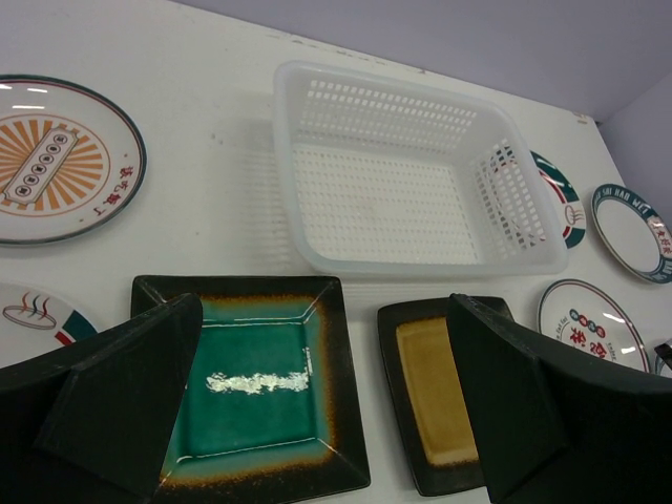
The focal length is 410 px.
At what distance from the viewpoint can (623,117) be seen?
0.869 meters

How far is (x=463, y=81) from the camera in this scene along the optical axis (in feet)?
2.474

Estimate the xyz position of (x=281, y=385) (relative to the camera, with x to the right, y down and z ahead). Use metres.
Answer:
(-0.054, 0.121, 0.386)

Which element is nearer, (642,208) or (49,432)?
(49,432)

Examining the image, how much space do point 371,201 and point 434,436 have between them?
28.9cm

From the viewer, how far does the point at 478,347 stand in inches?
4.62

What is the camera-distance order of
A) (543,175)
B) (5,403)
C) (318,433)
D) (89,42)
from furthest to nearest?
(543,175), (89,42), (318,433), (5,403)

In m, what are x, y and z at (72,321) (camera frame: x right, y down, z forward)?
(-0.229, 0.055, 0.349)

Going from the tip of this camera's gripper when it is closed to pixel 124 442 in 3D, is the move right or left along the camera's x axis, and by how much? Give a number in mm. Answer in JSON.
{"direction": "left", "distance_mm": 46}

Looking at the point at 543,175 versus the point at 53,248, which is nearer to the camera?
the point at 53,248

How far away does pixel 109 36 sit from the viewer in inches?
19.83

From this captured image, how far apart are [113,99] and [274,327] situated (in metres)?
0.325

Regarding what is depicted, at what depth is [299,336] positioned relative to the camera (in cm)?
40.9

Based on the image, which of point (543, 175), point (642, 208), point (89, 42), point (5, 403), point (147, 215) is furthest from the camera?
point (642, 208)

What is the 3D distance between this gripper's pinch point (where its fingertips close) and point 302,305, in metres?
0.274

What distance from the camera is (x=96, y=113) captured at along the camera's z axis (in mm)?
437

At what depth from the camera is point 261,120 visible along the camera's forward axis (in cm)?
53.5

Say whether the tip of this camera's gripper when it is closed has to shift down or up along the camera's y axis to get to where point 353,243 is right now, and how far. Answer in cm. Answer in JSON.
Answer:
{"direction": "up", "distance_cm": 3.4}

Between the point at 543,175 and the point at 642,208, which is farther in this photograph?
the point at 642,208

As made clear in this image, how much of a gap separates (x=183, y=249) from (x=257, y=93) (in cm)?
25.4

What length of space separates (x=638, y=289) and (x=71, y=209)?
0.808 m

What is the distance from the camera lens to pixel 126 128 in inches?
17.29

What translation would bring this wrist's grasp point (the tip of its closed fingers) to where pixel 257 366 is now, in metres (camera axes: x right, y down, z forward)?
(-0.070, 0.086, 0.236)

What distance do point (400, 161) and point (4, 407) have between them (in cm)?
56.9

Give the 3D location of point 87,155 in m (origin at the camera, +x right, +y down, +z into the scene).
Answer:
(-0.261, -0.106, 0.422)

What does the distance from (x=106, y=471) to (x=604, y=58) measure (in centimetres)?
94.1

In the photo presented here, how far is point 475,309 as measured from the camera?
0.403 ft
